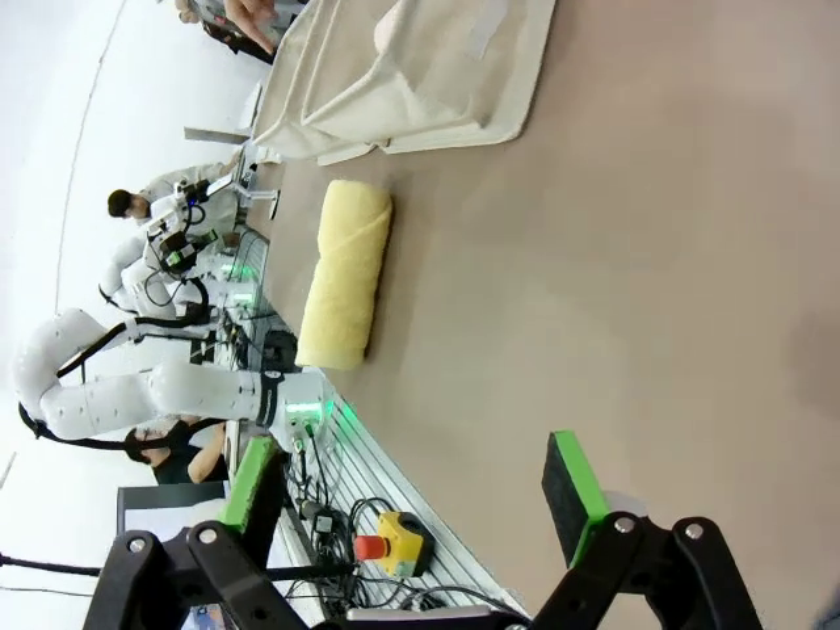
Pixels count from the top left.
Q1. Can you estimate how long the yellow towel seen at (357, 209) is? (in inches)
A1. 8.2 inches

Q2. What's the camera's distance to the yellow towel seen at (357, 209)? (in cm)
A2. 50.4 centimetres

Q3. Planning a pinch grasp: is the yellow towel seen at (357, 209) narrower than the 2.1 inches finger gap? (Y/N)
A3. N

